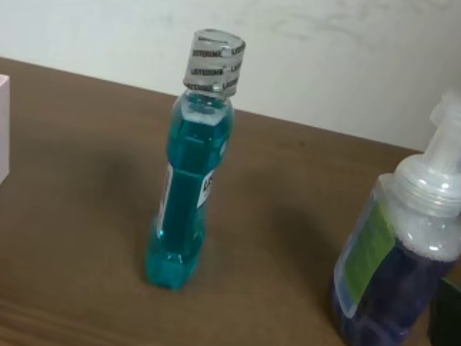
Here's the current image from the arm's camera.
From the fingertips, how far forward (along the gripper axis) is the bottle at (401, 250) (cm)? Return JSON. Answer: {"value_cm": 14.9}
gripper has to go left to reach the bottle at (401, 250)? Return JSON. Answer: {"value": false}
